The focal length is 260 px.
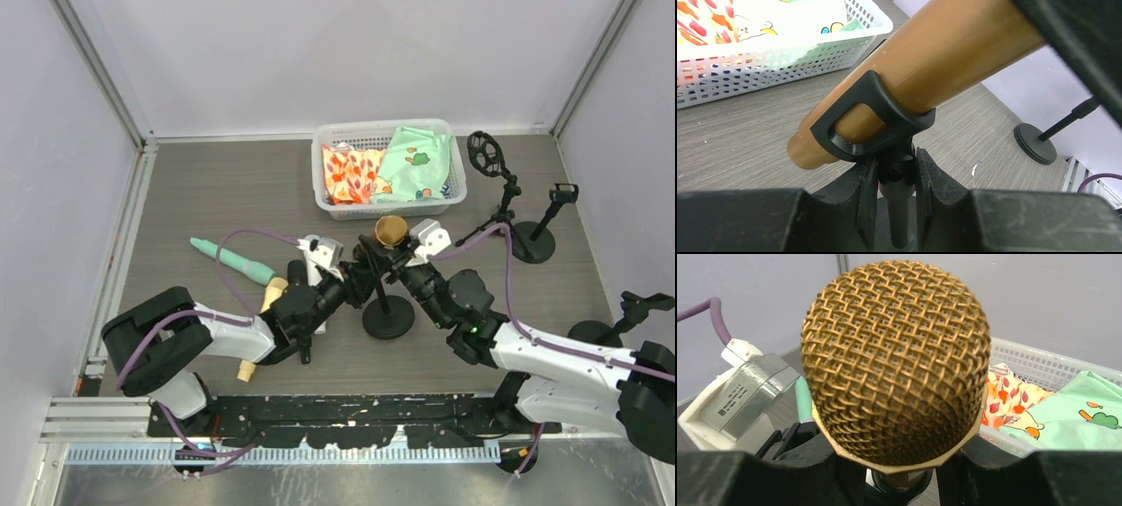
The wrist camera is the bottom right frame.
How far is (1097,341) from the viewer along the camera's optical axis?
507 mm

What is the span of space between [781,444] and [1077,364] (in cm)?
50.7

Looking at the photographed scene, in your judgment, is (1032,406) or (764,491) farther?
(1032,406)

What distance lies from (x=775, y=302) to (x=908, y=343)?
774 mm

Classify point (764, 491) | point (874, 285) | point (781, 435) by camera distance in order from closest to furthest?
point (764, 491) → point (874, 285) → point (781, 435)

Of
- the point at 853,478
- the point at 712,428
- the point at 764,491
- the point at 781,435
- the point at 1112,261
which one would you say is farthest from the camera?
the point at 1112,261

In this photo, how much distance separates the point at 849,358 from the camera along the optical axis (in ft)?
0.200

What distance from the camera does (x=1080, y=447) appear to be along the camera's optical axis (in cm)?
34.8

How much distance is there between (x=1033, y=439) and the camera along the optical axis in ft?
1.208

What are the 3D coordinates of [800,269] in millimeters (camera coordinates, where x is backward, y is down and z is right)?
(-739, -319, -286)

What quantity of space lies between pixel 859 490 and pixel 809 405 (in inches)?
15.99

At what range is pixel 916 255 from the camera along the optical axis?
0.666 meters

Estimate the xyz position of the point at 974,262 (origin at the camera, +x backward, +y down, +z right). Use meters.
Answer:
(-0.582, -0.272, 0.175)

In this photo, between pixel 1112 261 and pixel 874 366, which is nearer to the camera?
pixel 874 366

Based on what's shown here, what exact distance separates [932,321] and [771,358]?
124mm

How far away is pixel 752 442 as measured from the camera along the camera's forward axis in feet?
0.511

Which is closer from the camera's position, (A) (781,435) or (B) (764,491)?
(B) (764,491)

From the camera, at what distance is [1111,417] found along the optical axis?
0.409 metres

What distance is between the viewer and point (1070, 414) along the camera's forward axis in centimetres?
42.4

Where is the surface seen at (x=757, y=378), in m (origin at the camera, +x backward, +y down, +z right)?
(-0.131, -0.001, -0.072)

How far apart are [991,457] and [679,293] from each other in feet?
2.364

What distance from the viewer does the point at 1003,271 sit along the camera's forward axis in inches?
21.80

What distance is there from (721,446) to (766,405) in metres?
0.029
